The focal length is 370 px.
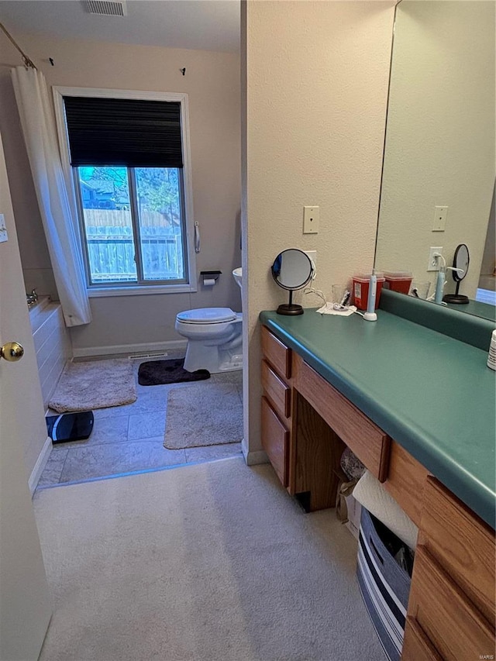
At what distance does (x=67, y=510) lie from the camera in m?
1.67

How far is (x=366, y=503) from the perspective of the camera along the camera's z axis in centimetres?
106

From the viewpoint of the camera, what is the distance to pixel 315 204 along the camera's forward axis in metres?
1.65

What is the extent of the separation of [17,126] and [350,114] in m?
2.70

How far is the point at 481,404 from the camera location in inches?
33.5

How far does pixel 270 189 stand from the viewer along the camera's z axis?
1591mm

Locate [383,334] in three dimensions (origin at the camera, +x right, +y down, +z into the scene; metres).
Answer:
(0.50, 0.01, 1.38)

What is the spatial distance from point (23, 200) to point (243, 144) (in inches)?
94.5

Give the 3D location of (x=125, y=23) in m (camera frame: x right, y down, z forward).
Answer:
(-0.86, -2.16, 2.60)

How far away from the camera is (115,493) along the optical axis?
1.77 m

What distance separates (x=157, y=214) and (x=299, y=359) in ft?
8.54

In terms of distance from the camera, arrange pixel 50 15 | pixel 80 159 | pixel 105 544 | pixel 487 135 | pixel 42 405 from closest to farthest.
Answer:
pixel 487 135, pixel 105 544, pixel 42 405, pixel 50 15, pixel 80 159

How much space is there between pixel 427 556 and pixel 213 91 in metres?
3.53

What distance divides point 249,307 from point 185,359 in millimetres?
1582

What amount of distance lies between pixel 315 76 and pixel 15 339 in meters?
1.75

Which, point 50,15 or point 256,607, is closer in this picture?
point 256,607

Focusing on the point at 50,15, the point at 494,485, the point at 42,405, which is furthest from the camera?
the point at 50,15

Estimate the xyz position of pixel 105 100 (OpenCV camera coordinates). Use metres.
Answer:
(-1.16, -1.87, 3.01)

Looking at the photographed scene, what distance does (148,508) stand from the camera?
168 centimetres

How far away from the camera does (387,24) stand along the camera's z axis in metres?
1.52

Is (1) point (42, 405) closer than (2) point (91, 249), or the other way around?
(1) point (42, 405)

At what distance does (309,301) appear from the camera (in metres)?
1.76

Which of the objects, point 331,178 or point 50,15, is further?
point 50,15
